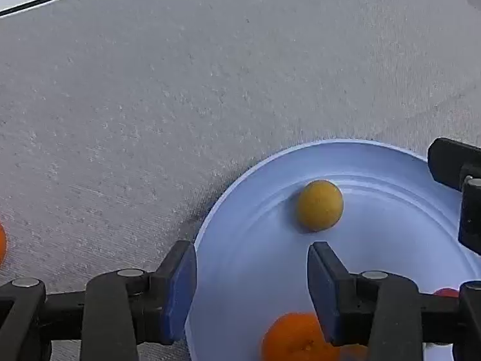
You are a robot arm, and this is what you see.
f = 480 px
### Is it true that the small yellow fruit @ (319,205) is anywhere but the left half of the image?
Yes

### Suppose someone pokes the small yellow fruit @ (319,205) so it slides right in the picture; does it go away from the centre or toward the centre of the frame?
Away from the centre

